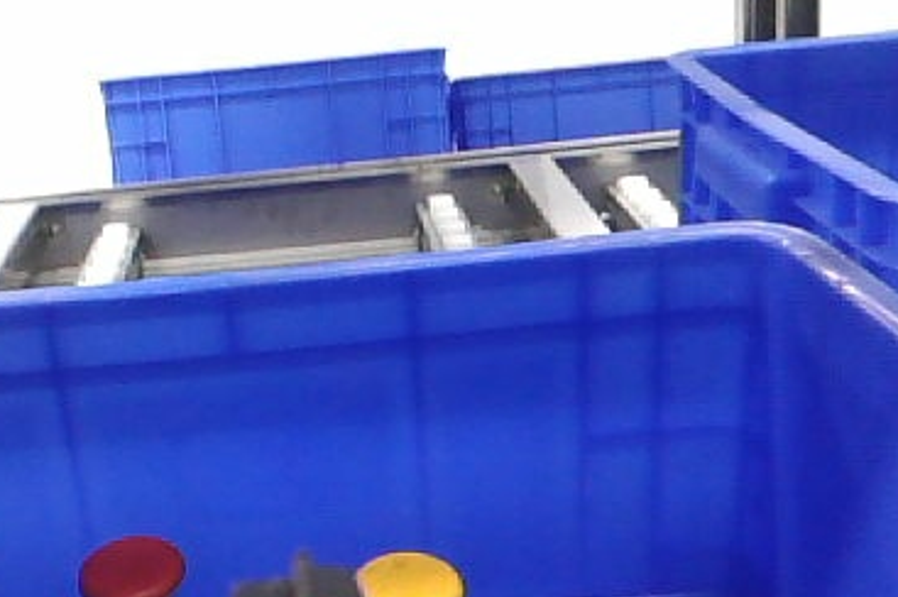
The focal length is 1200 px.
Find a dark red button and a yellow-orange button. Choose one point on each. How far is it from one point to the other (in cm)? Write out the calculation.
Dark red button: at (135, 576), depth ≈ 43.4 cm
Yellow-orange button: at (407, 593), depth ≈ 40.7 cm
Offset in the image plane ≈ 9.5 cm
Depth offset = 43.4 - 40.7 = 2.7 cm
Distance = √(offset in the image plane² + depth offset²) = √(9.5² + 2.7²) = 9.9 cm
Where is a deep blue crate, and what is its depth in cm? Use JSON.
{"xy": [647, 414], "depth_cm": 47.7}
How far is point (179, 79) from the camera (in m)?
1.527
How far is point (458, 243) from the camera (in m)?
1.012
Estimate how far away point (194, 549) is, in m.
0.502
